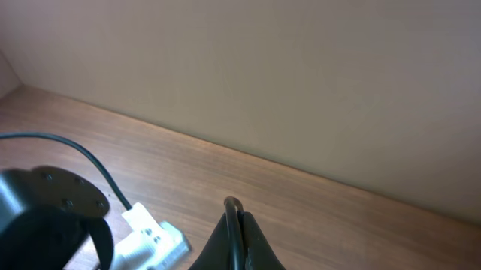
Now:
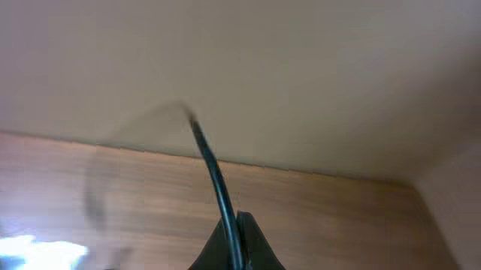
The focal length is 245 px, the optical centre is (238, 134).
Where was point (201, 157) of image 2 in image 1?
[269, 159]
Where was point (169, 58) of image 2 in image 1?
[262, 58]
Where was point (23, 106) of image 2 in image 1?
[125, 89]
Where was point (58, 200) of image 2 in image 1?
[140, 176]
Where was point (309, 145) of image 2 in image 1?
[389, 166]
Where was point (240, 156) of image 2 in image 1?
[309, 164]
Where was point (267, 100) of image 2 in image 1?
[353, 112]
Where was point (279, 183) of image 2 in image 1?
[348, 200]
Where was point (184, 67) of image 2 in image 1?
[275, 68]
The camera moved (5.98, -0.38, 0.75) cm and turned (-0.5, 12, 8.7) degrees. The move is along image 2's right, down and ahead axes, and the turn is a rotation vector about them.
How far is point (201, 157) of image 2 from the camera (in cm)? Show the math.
Match in image 1: (269, 159)
Lens distortion: small
Corrected for the turn = (269, 159) rotated by (0.5, -12, -8.7) degrees = (221, 156)
Disparity in x = 221 - 201 = 20 px
Pixels from centre = 221 - 238 = -17 px
Depth = (focal length · move right - pixels from centre · move ahead) / disparity = (245 · 5.98 - (-17) · 0.75) / 20 = (1465.1 - (-12.75)) / 20 = 1477.85 / 20 = 73.9 cm
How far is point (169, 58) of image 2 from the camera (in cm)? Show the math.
Match in image 1: (262, 58)
Lens distortion: small
Corrected for the turn = (262, 58) rotated by (0.5, -12, -8.7) degrees = (199, 56)
Disparity in x = 199 - 169 = 30 px
Pixels from centre = 199 - 238 = -39 px
Depth = (focal length · move right - pixels from centre · move ahead) / disparity = (245 · 5.98 - (-39) · 0.75) / 30 = (1465.1 - (-29.25)) / 30 = 1494.35 / 30 = 49.8 cm
